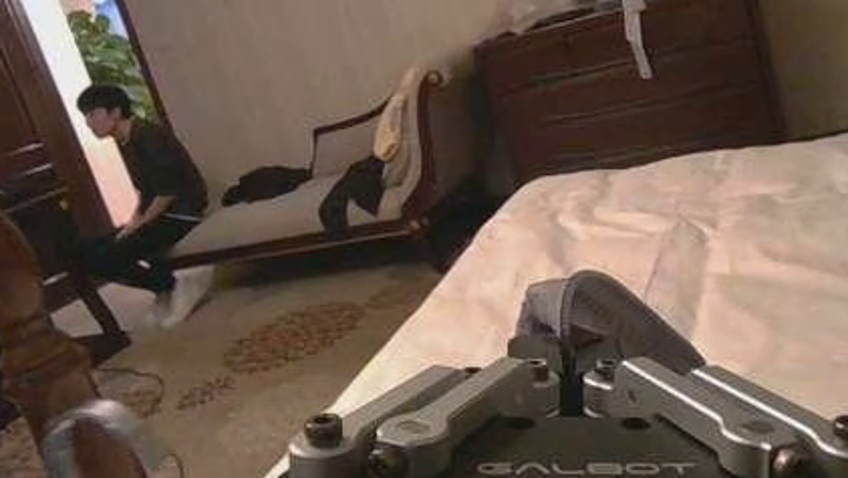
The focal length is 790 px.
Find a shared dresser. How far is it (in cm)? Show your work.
Location: (573, 101)
Edge pixels: (495, 112), (767, 58)
Size in pixels = √((767 − 495)² + (112 − 58)²) = 277 px
Real size ≈ 114.9 cm
Distance = focal length × real size / size in pixels = 790 × 114.9 / 277 = 327.7 cm
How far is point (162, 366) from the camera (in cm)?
328.4
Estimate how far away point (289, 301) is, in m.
3.664
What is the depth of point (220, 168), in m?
4.633
